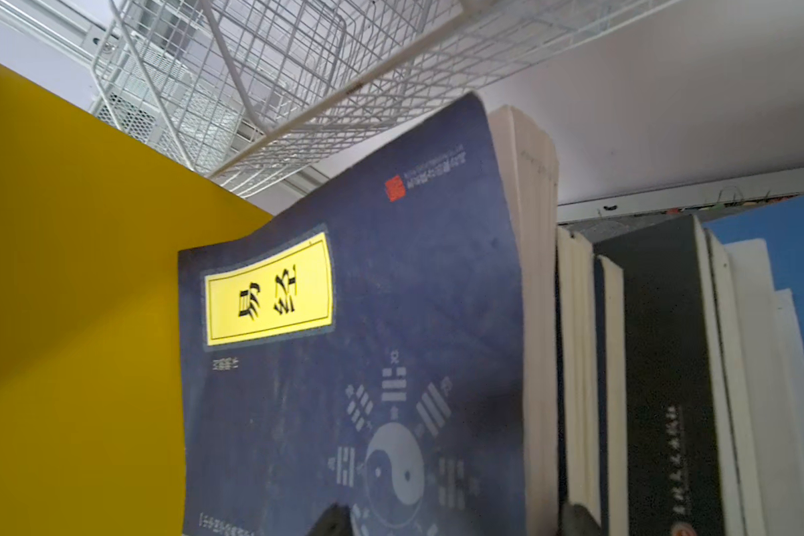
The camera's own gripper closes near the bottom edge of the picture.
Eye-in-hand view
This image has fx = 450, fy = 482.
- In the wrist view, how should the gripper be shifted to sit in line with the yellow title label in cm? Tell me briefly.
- About 6.5cm left and 0.9cm up.
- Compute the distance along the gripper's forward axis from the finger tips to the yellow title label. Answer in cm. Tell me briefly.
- Looks like 8.2cm.
